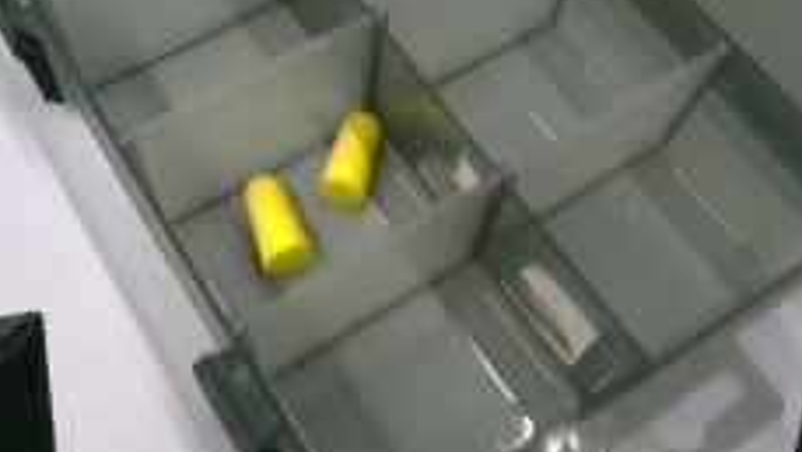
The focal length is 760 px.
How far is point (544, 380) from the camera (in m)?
0.183
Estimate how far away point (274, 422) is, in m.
0.140
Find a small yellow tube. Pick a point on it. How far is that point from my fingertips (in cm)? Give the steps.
Where the fingertips would meet: at (405, 324), depth ~ 11.2 cm
Small yellow tube: at (344, 183), depth ~ 18.9 cm
Ahead = object depth - fingertip depth = 18.9 - 11.2 = 7.7 cm
Right of the fingertips ~ -0.9 cm
Down from the fingertips ~ -3.0 cm
Distance = sqrt(ahead**2 + right**2 + down**2) = sqrt(7.7**2 + (-0.9)**2 + (-3.0)**2) = 8.3 cm
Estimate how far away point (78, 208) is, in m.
0.199
